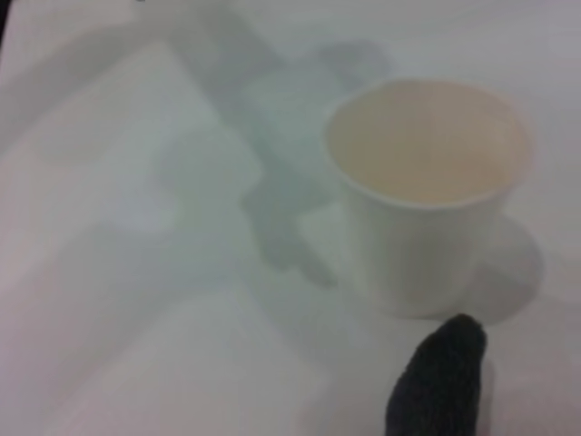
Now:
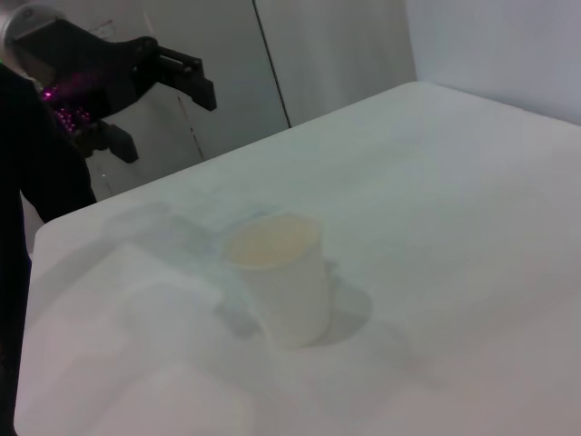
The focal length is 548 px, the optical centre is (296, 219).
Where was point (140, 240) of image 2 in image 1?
[155, 49]
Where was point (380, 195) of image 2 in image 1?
[537, 51]
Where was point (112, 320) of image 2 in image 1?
[107, 181]
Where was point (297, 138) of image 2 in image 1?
out of view
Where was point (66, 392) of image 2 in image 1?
[30, 299]
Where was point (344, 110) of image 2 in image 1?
out of view
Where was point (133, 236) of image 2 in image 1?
[146, 41]
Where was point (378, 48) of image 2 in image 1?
out of view
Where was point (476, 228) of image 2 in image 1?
out of view
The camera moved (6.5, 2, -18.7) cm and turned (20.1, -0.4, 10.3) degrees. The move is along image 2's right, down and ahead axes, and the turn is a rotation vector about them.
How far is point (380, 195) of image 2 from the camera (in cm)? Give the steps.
In image 1: (537, 51)
Lens distortion: small
With the camera's turn undone = (537, 51) rotated by (-20.1, 0.4, -10.3) degrees = (513, 209)
Disparity in x = 513 - 380 = 133 px
Pixels from centre = 513 - 296 = 217 px
Depth = (focal length · move right - pixels from centre · move ahead) / disparity = (548 · 6.5 - 217 · (-18.7)) / 133 = (3562 - (-4057.9)) / 133 = 7619.9 / 133 = 57.3 cm
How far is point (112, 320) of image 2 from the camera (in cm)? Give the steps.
In image 1: (107, 181)
Lens distortion: small
With the camera's turn undone = (107, 181) rotated by (-20.1, 0.4, -10.3) degrees = (116, 413)
Disparity in y = 413 - 320 = 93 px
Pixels from centre = 413 - 219 = 194 px
Depth = (focal length · move down - pixels from centre · move ahead) / disparity = (548 · 2 - 194 · (-18.7)) / 93 = (1096 - (-3627.8)) / 93 = 4723.8 / 93 = 50.8 cm
